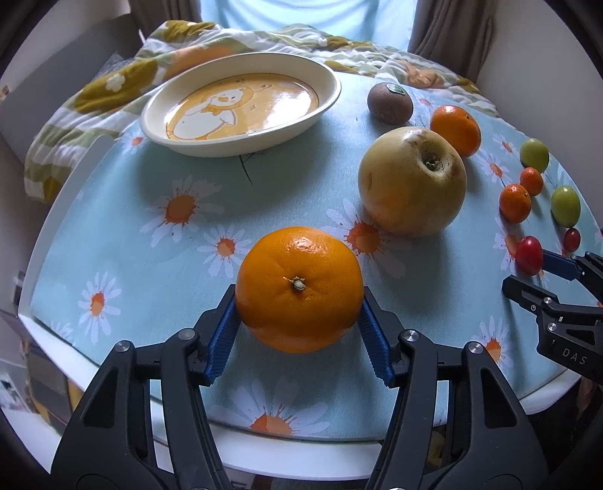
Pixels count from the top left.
Of the kiwi and the pale apple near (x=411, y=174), the larger object in real life is the pale apple.
In distance from the camera, the kiwi compared with the pale apple is farther.
versus the orange near (x=298, y=291), the kiwi in camera depth: farther
In the photo, the pale apple appears, relative to the orange near (x=298, y=291), more to the right.
